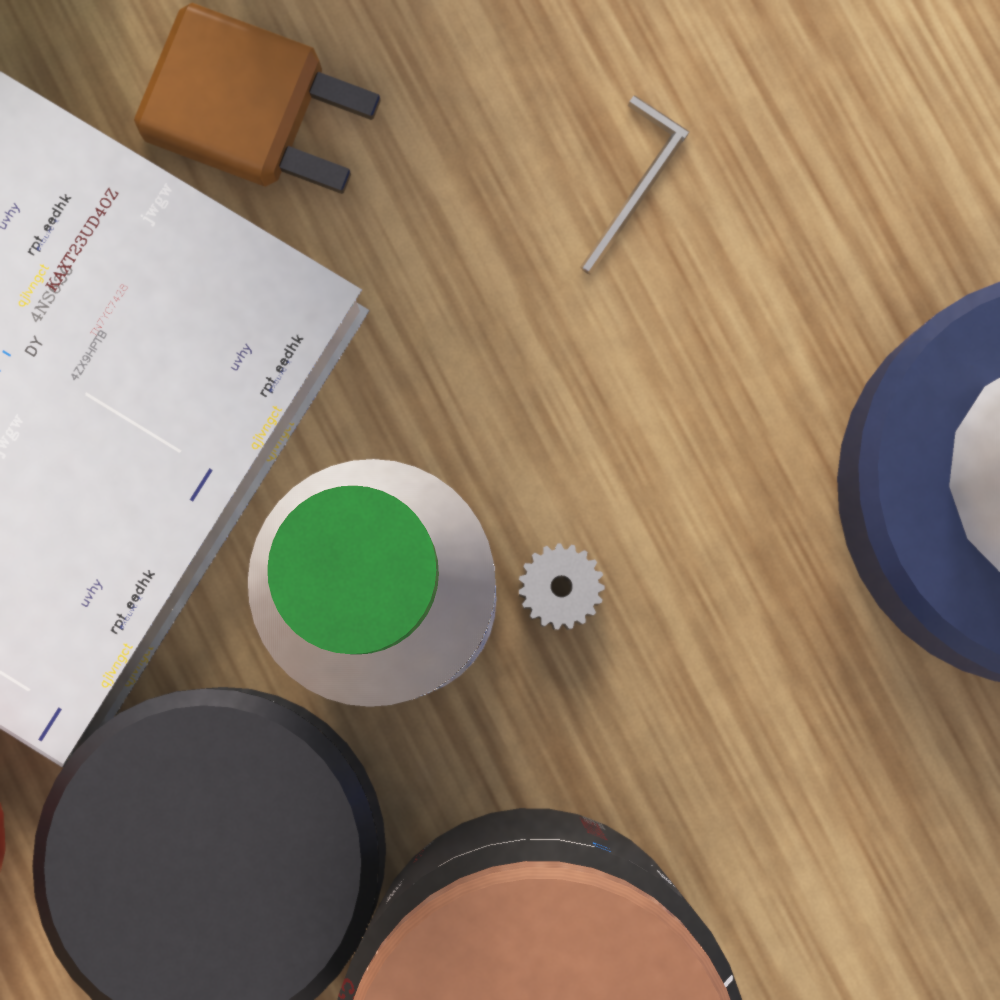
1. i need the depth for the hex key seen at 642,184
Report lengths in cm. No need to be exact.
It's roughly 46 cm from the lens.
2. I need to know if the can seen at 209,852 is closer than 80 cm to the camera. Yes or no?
Yes.
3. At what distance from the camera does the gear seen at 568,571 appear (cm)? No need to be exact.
Maybe 44 cm.
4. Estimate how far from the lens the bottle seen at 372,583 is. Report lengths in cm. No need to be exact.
The camera is 30 cm from the bottle seen at 372,583.
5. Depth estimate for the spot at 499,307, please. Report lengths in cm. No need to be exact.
It's roughly 46 cm from the lens.
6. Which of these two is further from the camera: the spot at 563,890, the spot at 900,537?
My answer is the spot at 900,537.
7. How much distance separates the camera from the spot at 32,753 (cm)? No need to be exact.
45 cm from the camera.
